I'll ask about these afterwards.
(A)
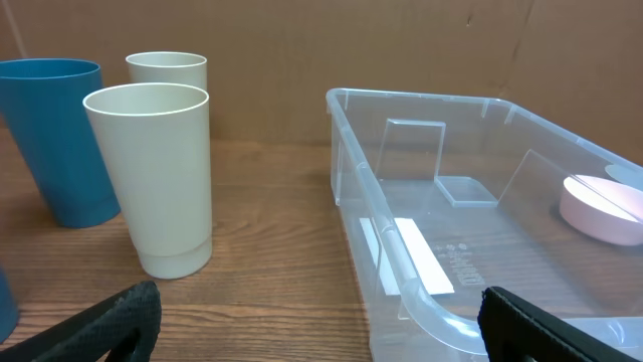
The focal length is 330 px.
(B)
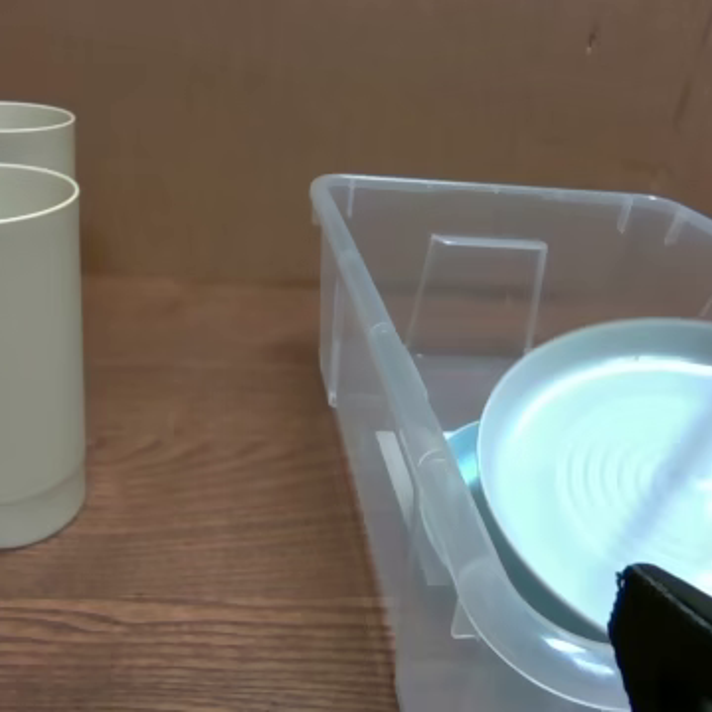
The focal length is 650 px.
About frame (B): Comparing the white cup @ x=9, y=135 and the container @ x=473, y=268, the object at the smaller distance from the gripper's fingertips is the white cup.
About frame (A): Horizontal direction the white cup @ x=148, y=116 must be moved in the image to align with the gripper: right.
